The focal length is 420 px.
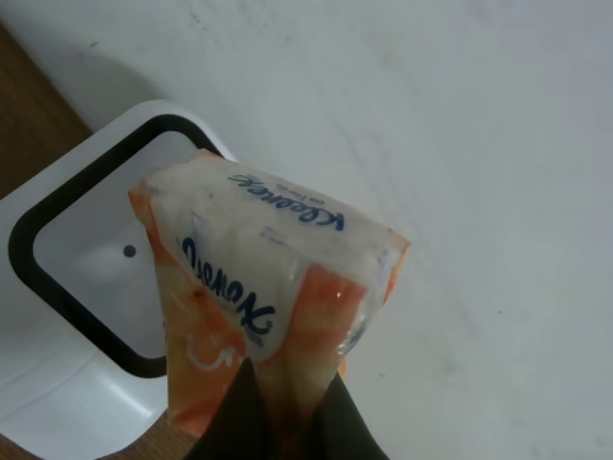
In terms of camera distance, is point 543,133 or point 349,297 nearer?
point 349,297

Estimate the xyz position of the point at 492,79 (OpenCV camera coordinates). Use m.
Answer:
(0.075, -0.061, 0.171)

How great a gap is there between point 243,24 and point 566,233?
0.581 ft

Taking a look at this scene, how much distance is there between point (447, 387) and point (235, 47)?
0.24m

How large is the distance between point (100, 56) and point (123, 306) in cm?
15.1

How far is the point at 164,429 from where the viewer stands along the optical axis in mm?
208

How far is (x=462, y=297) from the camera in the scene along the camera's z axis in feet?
0.76

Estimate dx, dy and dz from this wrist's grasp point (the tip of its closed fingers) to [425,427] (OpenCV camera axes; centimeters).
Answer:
(9.0, 10.8, 20.7)

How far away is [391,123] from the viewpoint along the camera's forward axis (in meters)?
0.19

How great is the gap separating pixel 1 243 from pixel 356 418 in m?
0.12

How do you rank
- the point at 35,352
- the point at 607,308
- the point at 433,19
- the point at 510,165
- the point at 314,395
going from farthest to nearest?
1. the point at 607,308
2. the point at 510,165
3. the point at 433,19
4. the point at 35,352
5. the point at 314,395

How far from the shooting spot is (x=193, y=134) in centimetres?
17.2

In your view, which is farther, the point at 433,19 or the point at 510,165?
the point at 510,165

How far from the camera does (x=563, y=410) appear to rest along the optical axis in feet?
0.83

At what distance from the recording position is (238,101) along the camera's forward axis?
210 millimetres

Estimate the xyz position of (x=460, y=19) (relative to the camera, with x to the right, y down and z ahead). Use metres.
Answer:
(0.060, -0.082, 0.163)

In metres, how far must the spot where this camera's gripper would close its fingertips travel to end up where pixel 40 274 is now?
0.09

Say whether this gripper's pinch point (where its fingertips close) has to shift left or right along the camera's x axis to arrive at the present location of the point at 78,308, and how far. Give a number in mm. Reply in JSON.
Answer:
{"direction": "left", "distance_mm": 71}

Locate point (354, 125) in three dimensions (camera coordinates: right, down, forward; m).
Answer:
(0.023, -0.050, 0.198)

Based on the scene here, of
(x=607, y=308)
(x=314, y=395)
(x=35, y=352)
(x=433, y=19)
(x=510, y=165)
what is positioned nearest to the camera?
(x=314, y=395)

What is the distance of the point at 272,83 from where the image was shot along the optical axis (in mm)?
199

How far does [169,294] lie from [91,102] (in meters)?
0.18

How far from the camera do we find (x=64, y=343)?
0.13 meters

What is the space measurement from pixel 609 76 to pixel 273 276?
0.16 m

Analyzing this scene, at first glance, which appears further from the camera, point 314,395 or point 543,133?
point 543,133

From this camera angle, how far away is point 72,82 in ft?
0.76

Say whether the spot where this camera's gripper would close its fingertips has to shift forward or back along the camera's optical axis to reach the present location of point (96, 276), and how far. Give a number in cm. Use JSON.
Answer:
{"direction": "forward", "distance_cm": 4.7}
